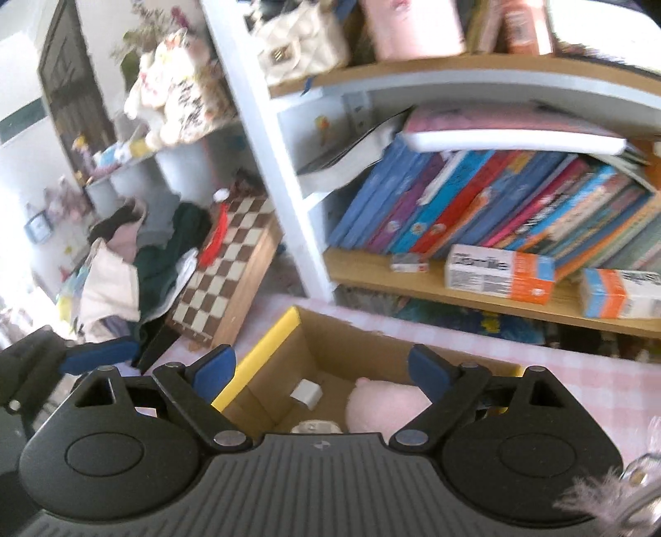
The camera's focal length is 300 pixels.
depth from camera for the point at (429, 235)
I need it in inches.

The point at (429, 235) sits about 16.7 inches away.

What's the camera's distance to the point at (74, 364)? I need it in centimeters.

I'd estimate 14.3 centimeters.

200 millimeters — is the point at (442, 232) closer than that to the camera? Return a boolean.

false

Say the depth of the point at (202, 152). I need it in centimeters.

Roughly 73.0 centimeters.

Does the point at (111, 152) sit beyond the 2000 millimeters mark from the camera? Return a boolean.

false

